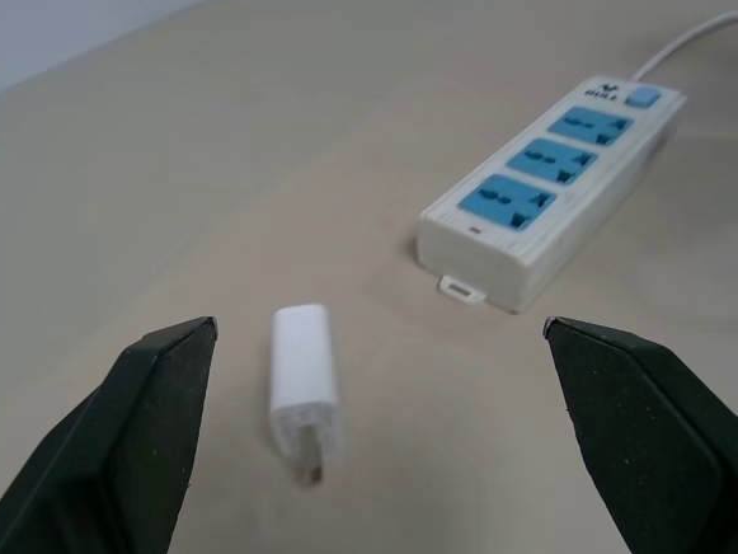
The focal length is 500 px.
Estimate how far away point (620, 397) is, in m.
0.078
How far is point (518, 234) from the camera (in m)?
0.225
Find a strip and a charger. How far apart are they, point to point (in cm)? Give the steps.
Strip: at (554, 186), depth ≈ 24.3 cm
Charger: at (304, 388), depth ≈ 18.4 cm
Offset in the image plane ≈ 14.7 cm
Depth offset = 24.3 − 18.4 = 5.9 cm
Distance = √(offset in the image plane² + depth offset²) = √(14.7² + 5.9²) = 15.8 cm
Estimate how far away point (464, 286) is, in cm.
25.2
